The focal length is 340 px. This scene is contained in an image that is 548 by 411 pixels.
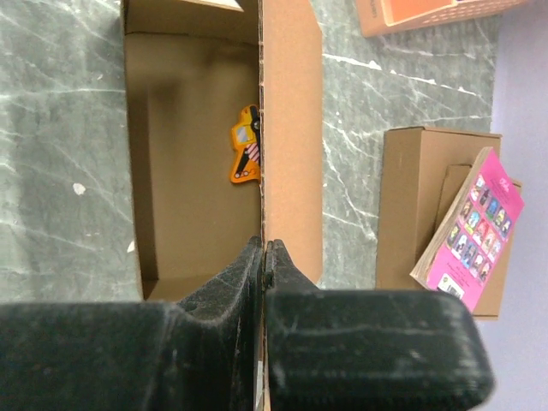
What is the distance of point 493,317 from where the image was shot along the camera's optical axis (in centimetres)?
47.9

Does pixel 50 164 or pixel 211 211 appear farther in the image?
pixel 211 211

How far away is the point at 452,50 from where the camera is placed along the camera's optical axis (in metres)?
0.53

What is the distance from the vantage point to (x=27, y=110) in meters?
0.28

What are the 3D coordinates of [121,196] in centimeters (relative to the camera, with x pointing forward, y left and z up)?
(31.9, 15.2, 0.6)

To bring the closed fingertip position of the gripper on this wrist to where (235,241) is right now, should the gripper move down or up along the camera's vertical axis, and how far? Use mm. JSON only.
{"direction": "down", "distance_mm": 26}

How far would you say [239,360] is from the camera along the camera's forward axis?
60 mm

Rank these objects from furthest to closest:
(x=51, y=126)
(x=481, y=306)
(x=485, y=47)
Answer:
(x=485, y=47)
(x=481, y=306)
(x=51, y=126)

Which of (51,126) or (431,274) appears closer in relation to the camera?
(51,126)

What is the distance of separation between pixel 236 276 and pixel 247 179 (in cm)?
28.1

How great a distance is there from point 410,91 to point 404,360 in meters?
0.53

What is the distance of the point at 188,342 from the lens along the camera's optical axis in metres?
0.04

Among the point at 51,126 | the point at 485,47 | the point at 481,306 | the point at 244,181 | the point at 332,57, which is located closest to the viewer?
the point at 51,126

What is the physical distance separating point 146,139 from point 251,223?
142 mm

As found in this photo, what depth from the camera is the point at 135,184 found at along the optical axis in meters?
0.32

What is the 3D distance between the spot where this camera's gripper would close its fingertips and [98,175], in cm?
23.3

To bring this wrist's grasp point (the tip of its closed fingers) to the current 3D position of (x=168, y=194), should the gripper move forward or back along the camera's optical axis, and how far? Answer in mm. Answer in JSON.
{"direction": "forward", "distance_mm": 190}

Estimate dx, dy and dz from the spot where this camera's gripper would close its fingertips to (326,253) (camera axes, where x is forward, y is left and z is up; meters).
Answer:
(0.294, -0.064, -0.050)

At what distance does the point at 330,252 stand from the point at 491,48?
1.530ft

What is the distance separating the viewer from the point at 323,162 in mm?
429

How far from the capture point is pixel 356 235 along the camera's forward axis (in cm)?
46.6

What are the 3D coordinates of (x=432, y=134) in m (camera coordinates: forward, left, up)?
(0.433, -0.197, 0.088)

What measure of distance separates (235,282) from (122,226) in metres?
0.27

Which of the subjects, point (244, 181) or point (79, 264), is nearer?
point (79, 264)

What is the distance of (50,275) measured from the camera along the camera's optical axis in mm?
297

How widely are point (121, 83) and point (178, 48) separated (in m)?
0.07

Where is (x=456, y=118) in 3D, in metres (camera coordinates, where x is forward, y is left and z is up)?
(0.548, -0.289, 0.139)
